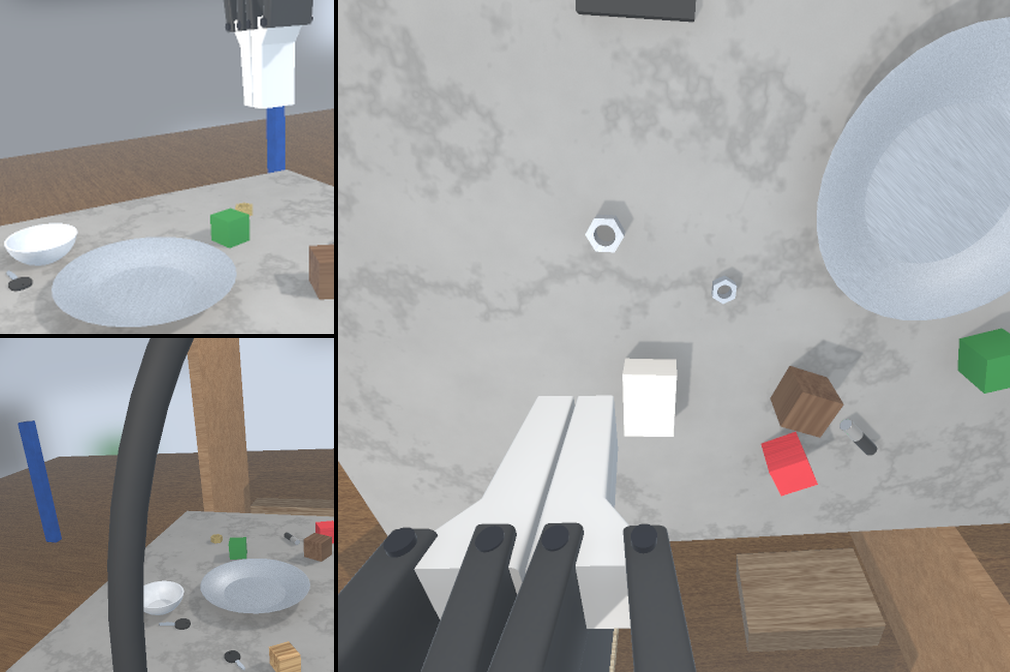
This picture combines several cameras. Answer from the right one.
Prompt: If the end effector should aim straight at the battery located at column 858, row 437, what in-plane move is needed? Round it.
Response: Right 22 centimeters; down 21 centimeters

Prompt: How much up-down offset separates the plate located at column 925, row 183 from the TCP's approach line in the tool frame? Round it.
Response: Up 3 centimeters

Prompt: Q: how far are the fingertips from the cube located at column 805, row 402? Round it.
Response: 28 centimeters

